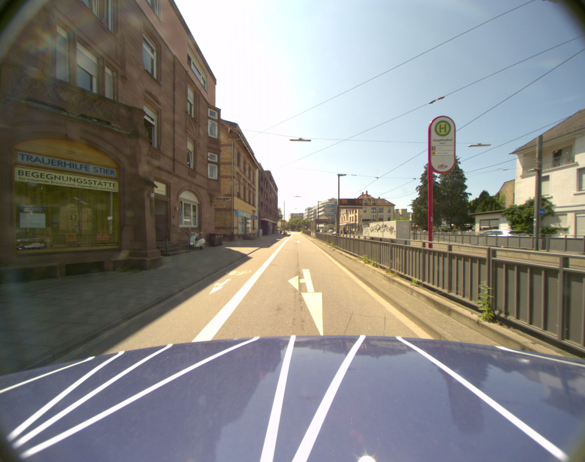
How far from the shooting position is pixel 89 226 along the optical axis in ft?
22.1

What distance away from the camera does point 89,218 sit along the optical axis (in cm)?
670

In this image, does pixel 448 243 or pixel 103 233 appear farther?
pixel 448 243

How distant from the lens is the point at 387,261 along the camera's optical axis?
5.75m

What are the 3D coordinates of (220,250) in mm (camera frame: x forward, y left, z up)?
(14726, 5250, -1225)

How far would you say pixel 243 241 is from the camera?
84.6 feet

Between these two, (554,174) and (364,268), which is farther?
(554,174)

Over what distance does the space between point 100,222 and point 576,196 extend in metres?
33.6

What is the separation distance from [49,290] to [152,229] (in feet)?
9.67

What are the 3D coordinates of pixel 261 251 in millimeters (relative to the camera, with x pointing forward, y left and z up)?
(15236, 2381, -1378)

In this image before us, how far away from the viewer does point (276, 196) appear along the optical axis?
72215mm

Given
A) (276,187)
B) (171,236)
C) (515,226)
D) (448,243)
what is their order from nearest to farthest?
(171,236) → (448,243) → (515,226) → (276,187)

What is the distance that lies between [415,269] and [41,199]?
33.0 ft

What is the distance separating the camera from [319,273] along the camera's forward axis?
7464 mm

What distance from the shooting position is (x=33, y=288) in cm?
516

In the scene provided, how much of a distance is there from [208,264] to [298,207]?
203 ft

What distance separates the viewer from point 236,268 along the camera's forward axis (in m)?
8.91

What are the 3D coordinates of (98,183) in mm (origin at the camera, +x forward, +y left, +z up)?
(6542, 6197, 1593)

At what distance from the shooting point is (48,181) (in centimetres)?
570

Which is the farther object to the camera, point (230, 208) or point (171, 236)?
point (230, 208)

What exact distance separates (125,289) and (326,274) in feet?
19.4

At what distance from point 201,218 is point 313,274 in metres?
11.3

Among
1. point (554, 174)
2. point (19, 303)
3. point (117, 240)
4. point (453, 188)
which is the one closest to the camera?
point (19, 303)
